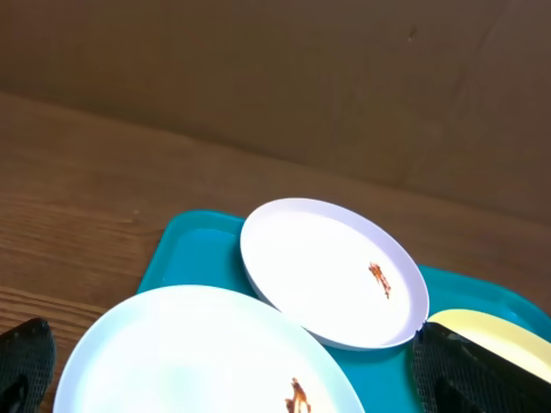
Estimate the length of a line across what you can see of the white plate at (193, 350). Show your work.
Physical size ≈ 16.8 cm
Edges: (75, 349), (324, 349)
Size in the image = 324 − 75 = 249 px
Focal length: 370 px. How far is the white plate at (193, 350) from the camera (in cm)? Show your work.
Distance = focal length × physical size / size in the image = 370 × 16.8 / 249 = 25.0 cm
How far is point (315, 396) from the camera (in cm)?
25.6
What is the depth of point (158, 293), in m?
0.260
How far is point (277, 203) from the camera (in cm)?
39.8
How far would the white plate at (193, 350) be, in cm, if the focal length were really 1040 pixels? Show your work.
Distance = focal length × physical size / size in the image = 1040 × 16.8 / 249 = 70.2 cm
